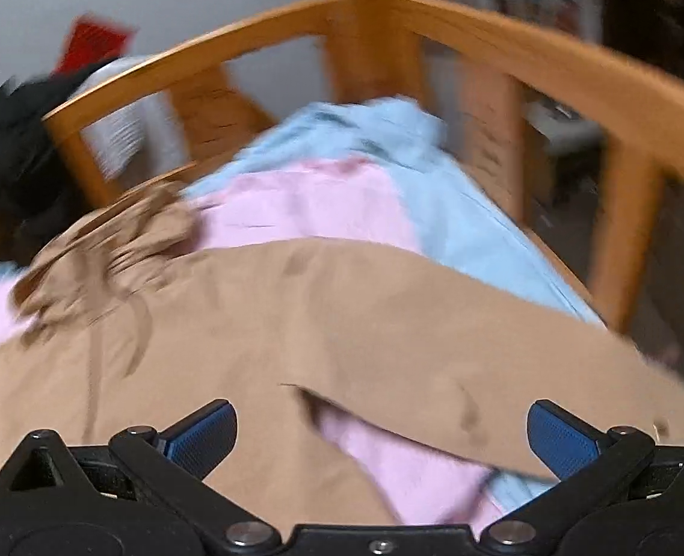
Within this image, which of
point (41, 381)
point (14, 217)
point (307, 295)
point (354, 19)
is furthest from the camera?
point (14, 217)

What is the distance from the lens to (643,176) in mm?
247

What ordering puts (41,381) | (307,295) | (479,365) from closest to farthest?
(479,365) < (307,295) < (41,381)

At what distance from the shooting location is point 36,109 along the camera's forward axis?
2.684ft

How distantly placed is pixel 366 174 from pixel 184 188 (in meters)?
0.320

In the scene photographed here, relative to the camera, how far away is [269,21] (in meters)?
0.592

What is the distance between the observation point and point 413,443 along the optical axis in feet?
1.058

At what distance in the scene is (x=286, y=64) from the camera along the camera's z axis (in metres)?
1.939

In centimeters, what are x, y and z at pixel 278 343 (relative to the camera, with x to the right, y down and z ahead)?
(-6.1, 6.3, 42.8)

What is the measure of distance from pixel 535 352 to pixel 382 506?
0.184m

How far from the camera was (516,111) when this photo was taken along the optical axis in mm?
394

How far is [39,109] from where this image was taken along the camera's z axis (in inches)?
32.34

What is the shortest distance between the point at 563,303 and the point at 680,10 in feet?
8.290

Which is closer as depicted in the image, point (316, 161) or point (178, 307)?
point (178, 307)

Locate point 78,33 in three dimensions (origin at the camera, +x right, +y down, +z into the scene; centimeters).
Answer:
(-129.1, -116.4, 165.3)

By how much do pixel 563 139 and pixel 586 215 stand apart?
404mm

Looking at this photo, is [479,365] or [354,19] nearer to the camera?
[479,365]

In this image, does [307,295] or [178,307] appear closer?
[307,295]

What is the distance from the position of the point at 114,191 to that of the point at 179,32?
62.23 inches

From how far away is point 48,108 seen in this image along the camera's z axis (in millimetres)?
832

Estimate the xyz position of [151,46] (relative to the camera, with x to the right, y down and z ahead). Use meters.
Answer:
(-0.953, -1.126, 1.849)

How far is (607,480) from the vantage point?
62 millimetres

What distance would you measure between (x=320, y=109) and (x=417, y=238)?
0.313 m
